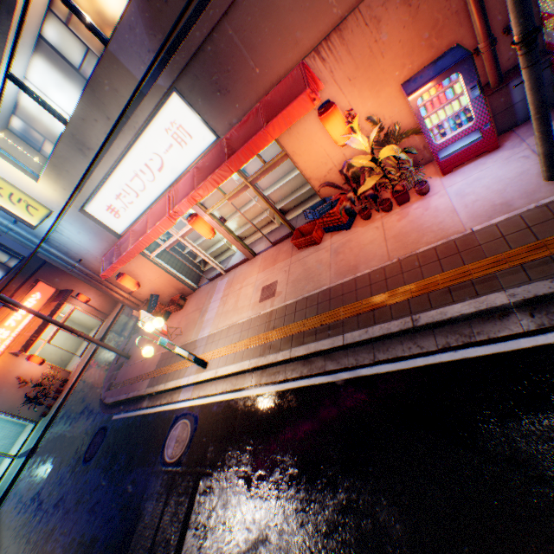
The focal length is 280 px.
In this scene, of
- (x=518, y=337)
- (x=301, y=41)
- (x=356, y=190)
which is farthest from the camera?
(x=356, y=190)

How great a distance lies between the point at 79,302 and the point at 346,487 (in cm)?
2371

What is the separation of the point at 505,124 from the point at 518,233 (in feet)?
9.99

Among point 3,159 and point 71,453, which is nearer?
point 3,159

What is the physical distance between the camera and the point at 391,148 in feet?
20.0

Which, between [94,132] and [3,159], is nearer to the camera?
[94,132]

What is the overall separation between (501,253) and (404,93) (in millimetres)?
3684

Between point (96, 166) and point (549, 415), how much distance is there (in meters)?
11.5

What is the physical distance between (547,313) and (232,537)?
626 cm

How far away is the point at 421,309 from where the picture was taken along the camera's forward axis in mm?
4918

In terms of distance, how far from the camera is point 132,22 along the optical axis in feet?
19.3

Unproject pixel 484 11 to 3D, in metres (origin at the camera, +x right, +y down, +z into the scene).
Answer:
(3.63, -4.65, 4.86)

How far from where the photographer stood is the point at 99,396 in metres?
13.7

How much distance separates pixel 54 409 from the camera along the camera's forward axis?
16.9m

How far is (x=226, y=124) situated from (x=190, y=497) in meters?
9.08

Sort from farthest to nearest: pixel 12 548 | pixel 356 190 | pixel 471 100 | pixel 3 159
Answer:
pixel 12 548 > pixel 3 159 > pixel 356 190 > pixel 471 100

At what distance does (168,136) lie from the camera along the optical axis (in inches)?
308

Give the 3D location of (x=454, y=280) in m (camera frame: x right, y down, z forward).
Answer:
(3.09, 0.07, 4.81)

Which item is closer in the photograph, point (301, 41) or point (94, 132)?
point (301, 41)

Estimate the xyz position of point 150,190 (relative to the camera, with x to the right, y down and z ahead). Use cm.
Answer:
(-425, -289, 928)

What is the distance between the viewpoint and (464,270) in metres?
4.80

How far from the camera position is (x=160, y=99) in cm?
696

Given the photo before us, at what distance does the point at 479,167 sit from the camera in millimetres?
5953
